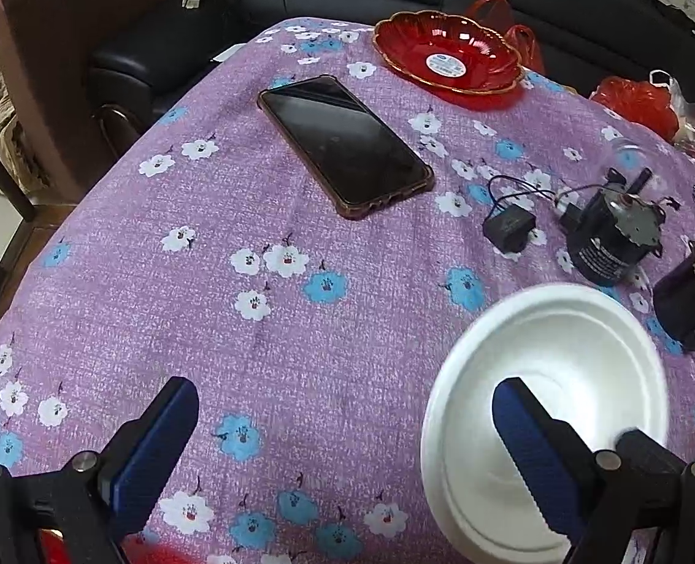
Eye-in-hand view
how far away is the red scalloped dish at pixel [448, 51] from the camera in this shot
Roughly is fine. Don't use digits.
Answer:
Thirty-six centimetres
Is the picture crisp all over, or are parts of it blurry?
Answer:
Fairly clear, with some soft or blurry parts
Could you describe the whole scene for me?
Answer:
A two-fingered gripper with dark blue pads is held over a surface covered in purple cloth with white and blue flowers, and one finger overlaps a white bowl. A phone, a shiny red dish with a scalloped gold rim, and a small black device with wires also sit on the cloth. Black leather-like seating and some red plastic bags are visible in the background.
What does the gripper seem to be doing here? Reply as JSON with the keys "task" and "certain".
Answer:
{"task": "gripping or reaching for a white bowl", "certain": false}
